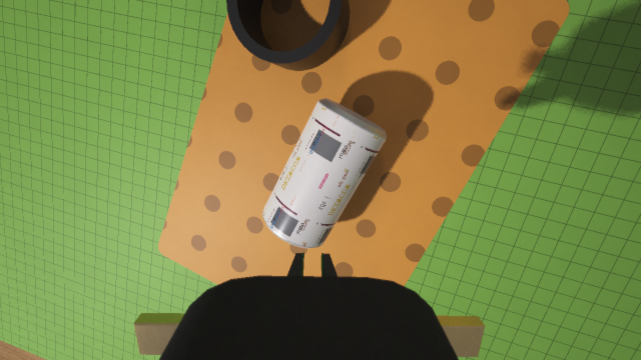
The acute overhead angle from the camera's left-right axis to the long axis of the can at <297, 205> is 62 degrees.
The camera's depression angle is 73 degrees.
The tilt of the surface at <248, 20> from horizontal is 90 degrees.
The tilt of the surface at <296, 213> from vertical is 90 degrees.
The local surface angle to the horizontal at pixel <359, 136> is 24 degrees.
